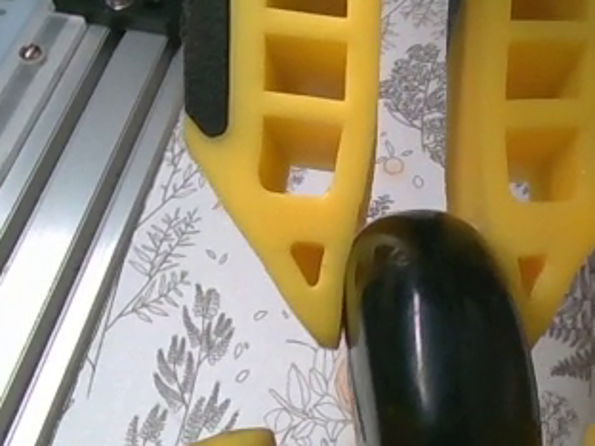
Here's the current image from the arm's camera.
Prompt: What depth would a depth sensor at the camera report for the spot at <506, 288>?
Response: 3.6 in

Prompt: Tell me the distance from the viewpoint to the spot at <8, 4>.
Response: 15.6 in

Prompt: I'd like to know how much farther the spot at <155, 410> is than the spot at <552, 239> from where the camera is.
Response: 7.2 in

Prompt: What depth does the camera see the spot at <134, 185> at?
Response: 13.2 in

